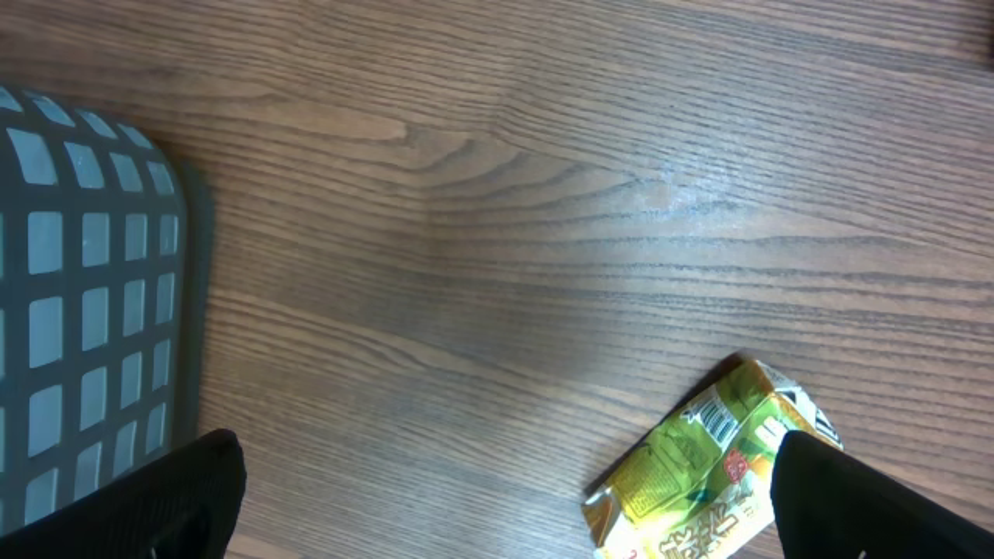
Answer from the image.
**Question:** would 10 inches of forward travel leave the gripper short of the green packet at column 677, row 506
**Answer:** no

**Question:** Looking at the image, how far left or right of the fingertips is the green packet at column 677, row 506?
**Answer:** 9.2 centimetres to the right

